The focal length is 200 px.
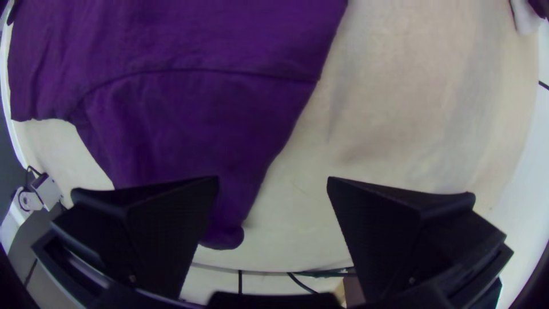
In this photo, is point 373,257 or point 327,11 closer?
point 373,257

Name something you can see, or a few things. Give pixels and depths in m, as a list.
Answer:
- sleeve (189, 137): 0.116 m

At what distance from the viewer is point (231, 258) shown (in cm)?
19.5

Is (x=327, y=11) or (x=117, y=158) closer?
(x=327, y=11)

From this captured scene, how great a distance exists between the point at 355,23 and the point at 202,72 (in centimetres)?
8.9

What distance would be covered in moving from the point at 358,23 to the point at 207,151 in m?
0.119

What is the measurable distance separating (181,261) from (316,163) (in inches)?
3.98

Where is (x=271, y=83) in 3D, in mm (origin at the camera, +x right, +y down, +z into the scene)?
(-2, -25, 103)

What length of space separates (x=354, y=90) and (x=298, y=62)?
37 mm

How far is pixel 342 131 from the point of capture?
0.119m

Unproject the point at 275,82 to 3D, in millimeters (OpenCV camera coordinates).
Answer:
(0, -26, 103)

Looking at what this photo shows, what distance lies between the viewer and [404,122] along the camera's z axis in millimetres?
114

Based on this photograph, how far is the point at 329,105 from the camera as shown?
4.41 inches

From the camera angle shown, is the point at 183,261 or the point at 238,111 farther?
the point at 238,111

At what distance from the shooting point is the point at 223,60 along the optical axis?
100mm

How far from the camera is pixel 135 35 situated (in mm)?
95

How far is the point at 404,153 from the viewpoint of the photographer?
124mm

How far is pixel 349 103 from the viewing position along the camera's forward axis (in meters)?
0.111
